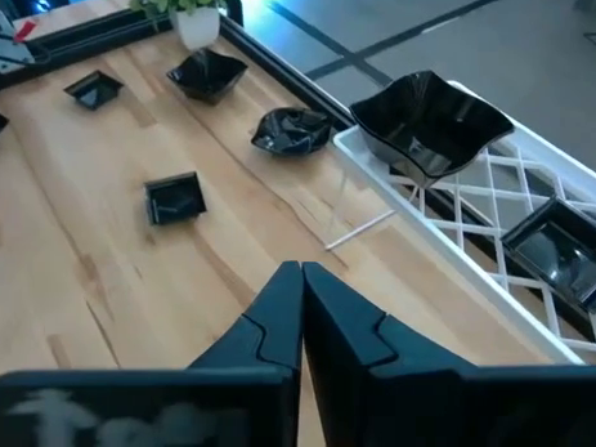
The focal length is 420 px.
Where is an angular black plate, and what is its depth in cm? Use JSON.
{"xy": [207, 75], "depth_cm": 59.2}
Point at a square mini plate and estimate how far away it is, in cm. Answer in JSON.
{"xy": [95, 90], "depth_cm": 58.9}
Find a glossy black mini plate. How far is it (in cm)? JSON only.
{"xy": [175, 202], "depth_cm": 46.9}
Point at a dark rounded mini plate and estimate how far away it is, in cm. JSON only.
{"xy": [292, 132], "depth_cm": 51.5}
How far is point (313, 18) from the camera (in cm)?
240.2
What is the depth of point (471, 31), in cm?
231.3
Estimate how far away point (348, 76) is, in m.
2.05
